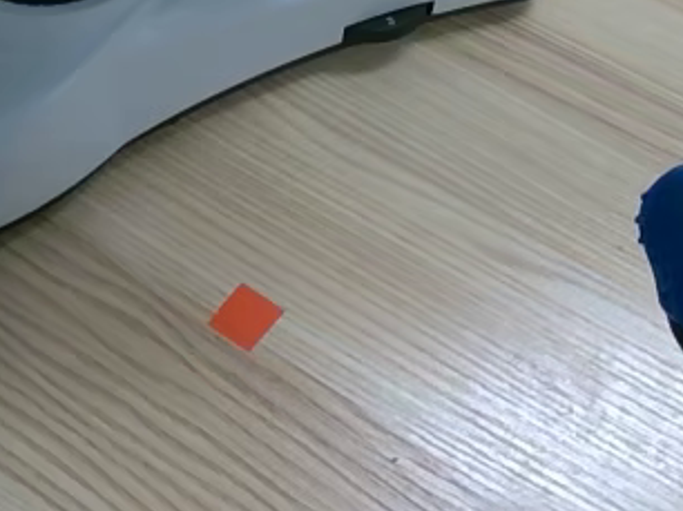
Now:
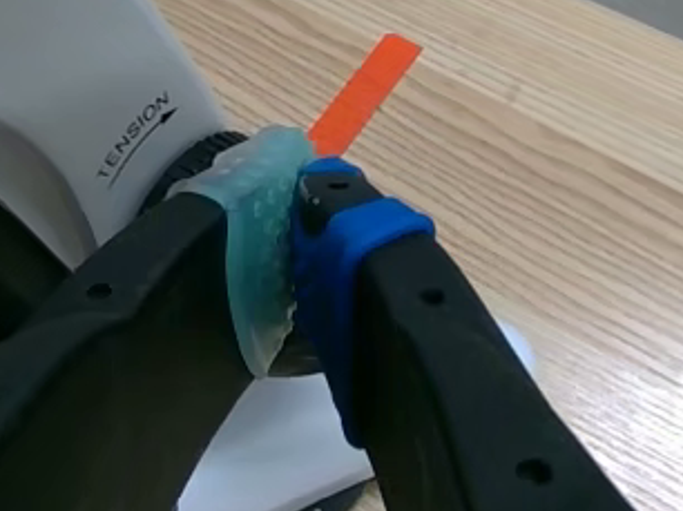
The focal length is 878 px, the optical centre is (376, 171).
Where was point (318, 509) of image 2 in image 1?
[391, 19]
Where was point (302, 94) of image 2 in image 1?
out of view
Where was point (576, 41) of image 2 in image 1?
out of view
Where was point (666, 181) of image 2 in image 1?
out of view
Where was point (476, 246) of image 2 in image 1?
out of view
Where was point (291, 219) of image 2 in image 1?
out of view
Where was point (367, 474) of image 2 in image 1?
out of view
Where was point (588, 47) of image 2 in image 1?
out of view
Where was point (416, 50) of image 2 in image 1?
out of view
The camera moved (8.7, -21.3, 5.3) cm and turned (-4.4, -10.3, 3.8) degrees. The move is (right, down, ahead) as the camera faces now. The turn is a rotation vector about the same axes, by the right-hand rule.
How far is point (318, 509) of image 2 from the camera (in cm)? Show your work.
Match in image 1: (391, 19)
Lens distortion: small
With the camera's turn undone = (391, 19) rotated by (4.4, 10.3, -3.8) degrees = (540, -61)
Disparity in y = -61 - 509 = -570 px
Pixels from centre = -61 - 171 = -232 px
Depth = (focal length × move down - pixels from centre × move ahead) / disparity = (878 × (-21.3) - (-232) × 5.3) / (-570) = (-18701.4 - (-1229.6)) / (-570) = -17471.8 / (-570) = 30.7 cm
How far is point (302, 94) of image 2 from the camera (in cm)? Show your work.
Match in image 1: out of view, so can't triangulate
Depth by eye ≈ 41.9 cm
